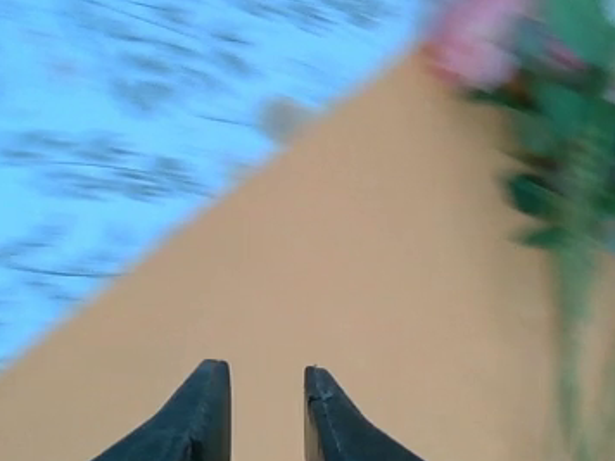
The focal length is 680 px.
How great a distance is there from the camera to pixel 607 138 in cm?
40.6

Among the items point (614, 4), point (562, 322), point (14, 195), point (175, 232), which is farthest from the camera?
point (562, 322)

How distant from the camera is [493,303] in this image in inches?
16.80

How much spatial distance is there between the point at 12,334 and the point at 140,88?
140 millimetres

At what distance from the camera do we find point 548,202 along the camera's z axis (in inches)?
17.05

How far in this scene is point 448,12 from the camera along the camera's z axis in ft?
1.329

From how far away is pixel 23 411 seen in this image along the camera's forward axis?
307 millimetres

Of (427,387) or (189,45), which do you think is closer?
(189,45)

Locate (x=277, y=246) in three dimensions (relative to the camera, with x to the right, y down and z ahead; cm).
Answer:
(-1.7, 0.9, 37.2)

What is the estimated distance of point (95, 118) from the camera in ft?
1.116

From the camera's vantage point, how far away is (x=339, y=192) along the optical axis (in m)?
0.392

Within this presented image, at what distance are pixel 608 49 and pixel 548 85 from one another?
3.4 centimetres

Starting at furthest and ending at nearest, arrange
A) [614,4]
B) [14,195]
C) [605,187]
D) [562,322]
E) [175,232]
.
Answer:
[562,322] → [605,187] → [614,4] → [175,232] → [14,195]

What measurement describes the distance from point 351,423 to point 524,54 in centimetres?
33.5

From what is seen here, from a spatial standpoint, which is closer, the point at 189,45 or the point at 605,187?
the point at 189,45

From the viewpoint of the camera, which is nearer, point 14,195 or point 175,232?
point 14,195

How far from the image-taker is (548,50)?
389 millimetres

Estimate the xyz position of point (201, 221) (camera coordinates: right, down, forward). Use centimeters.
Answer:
(-5.6, -0.4, 35.6)

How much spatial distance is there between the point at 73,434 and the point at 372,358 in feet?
0.555

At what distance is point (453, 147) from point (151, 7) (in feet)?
0.643

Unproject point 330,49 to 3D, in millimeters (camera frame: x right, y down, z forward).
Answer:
(13, -104, 402)

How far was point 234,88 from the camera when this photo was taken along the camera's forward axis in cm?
37.4

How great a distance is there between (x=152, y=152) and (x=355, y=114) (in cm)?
12.2
